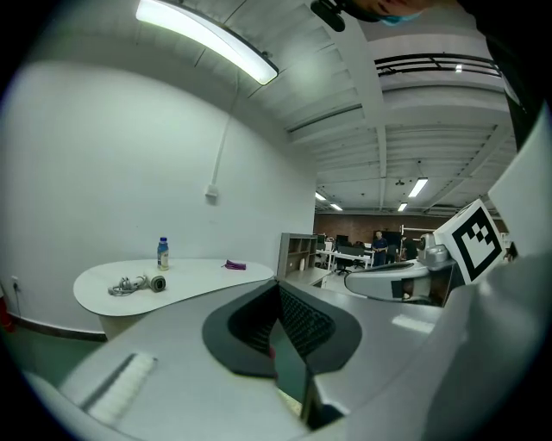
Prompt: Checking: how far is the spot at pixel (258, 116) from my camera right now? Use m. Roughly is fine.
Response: 1.4 m.

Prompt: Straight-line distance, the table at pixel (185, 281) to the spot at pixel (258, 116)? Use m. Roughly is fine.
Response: I get 1.9 m.

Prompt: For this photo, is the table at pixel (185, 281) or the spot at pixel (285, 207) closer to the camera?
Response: I'd say the table at pixel (185, 281).

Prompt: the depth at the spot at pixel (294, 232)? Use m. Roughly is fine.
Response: Depth: 2.1 m.

